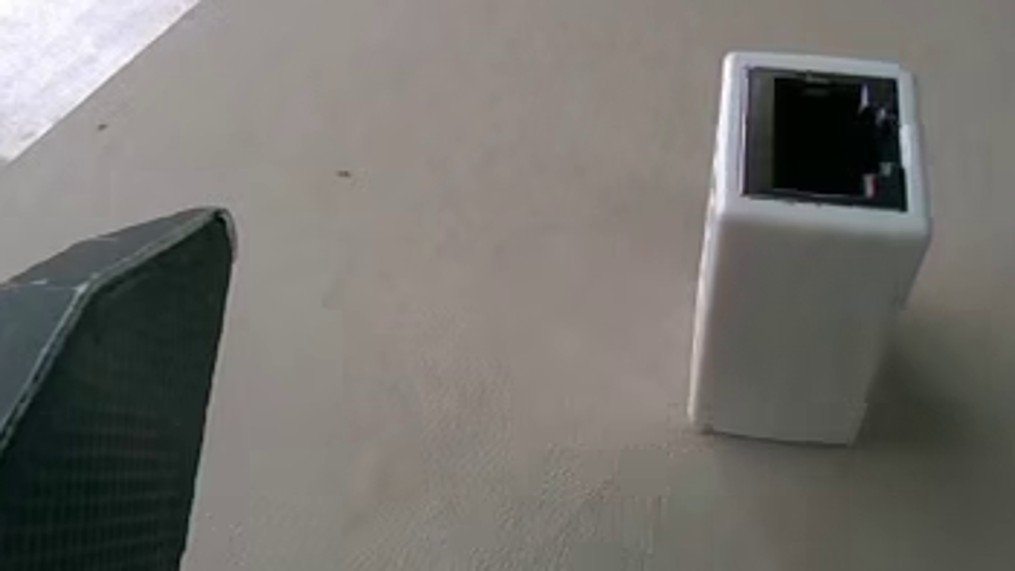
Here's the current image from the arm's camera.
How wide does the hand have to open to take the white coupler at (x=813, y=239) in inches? Roughly 0.7 in.
